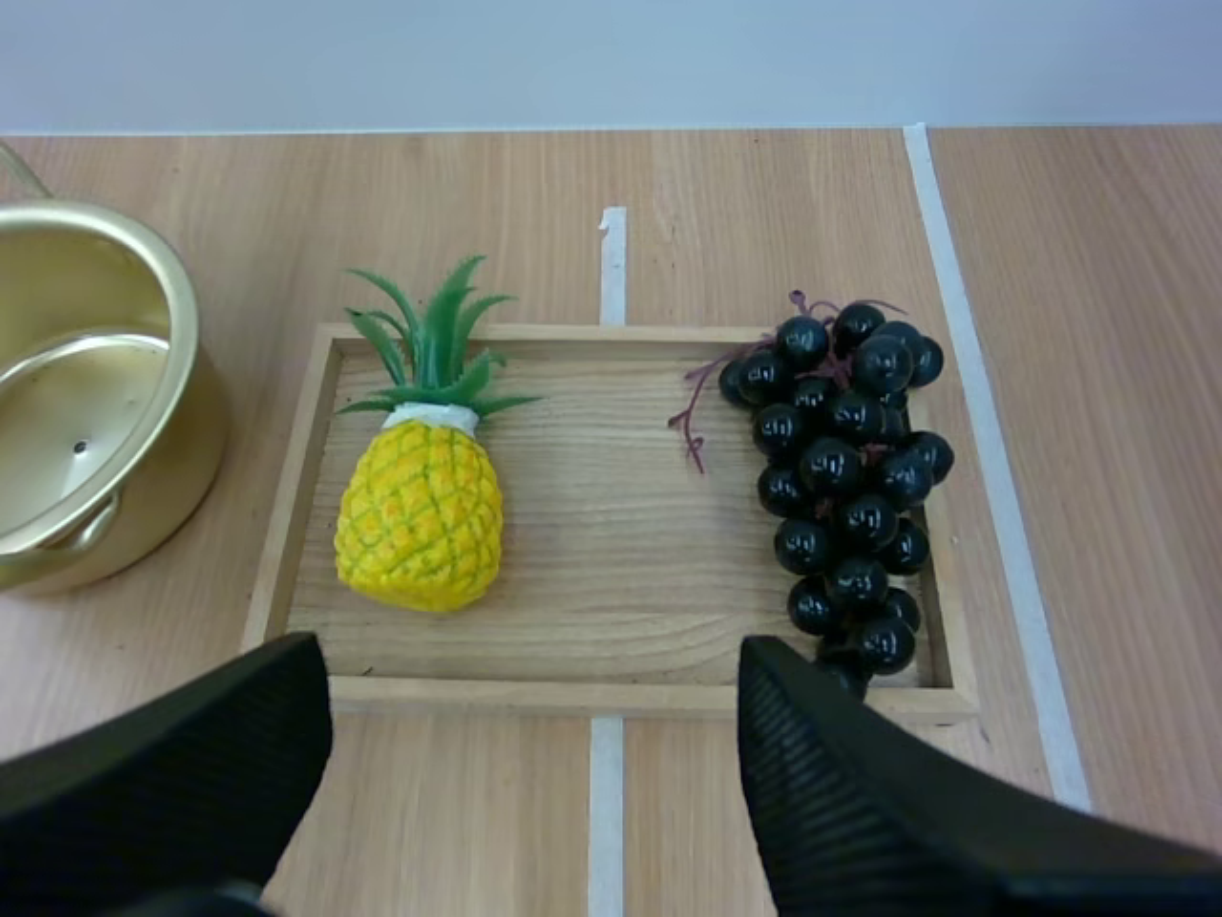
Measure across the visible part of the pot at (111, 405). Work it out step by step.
Physical size: about 14.3 cm
Opposite edges: (113, 213), (113, 572)
Apparent size = 572 - 213 = 359 px
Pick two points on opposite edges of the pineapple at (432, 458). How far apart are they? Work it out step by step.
Physical size: about 11.8 cm
Opposite edges: (422, 609), (444, 283)
Apparent size = sqrt((444 - 422)^2 + (609 - 283)^2) = 327 px
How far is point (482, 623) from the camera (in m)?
0.284
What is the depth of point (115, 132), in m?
0.418
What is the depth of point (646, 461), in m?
0.312
